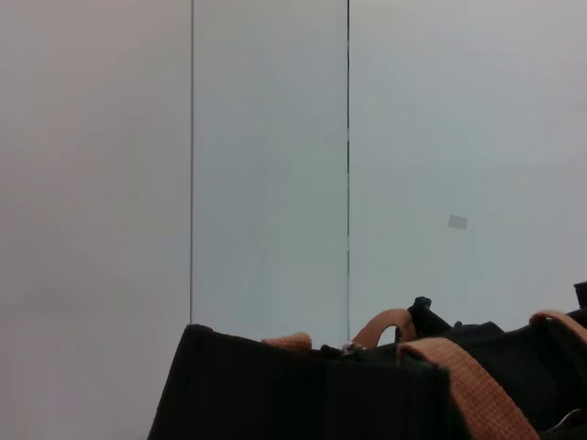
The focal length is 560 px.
Please report the distance between the lens and the spot at pixel (54, 284). (Unit: millimeters) A rough figure will do.
Answer: 625 mm
Please report the distance between the lens and the spot at pixel (586, 197). (Unit: millimeters) A rough figure will do.
Answer: 936 mm
Please report the distance between the lens and the spot at pixel (433, 27). (Unit: millimeters) A rough figure will do.
Answer: 1026 mm
Please report the distance between the lens and the spot at pixel (16, 401). (Unit: millimeters) A rough figure will do.
Answer: 595 mm
